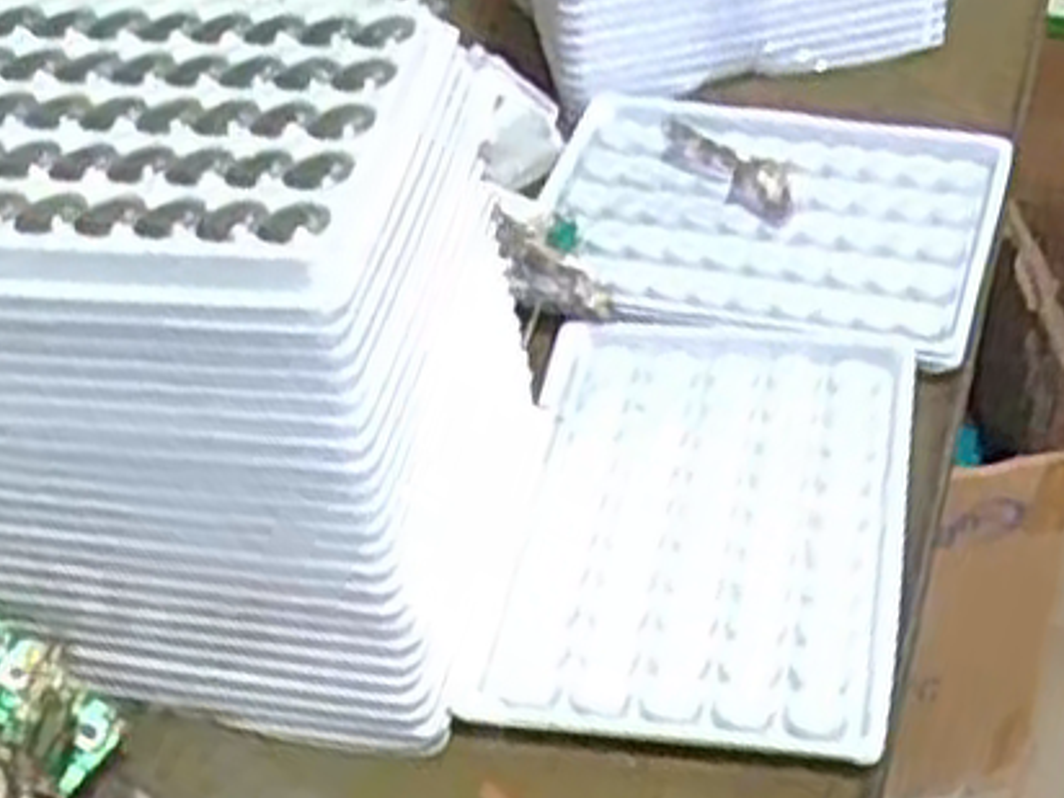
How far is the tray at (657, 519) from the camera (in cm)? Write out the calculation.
Edge pixels: (458, 687), (896, 684)
Real size ≈ 10.5 cm
Size in pixels = √((896 − 458)² + (687 − 684)²) = 438 px
Focal length ≈ 1750 px
Depth = focal length × real size ÷ size in pixels = 1750 × 10.5 ÷ 438 = 42.0 cm
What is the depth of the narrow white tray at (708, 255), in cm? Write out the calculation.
Edge pixels: (550, 175), (991, 259)
Real size ≈ 12.9 cm
Size in pixels = √((991 − 550)² + (259 − 175)²) = 449 px
Depth = focal length × real size ÷ size in pixels = 1750 × 12.9 ÷ 449 = 50.3 cm
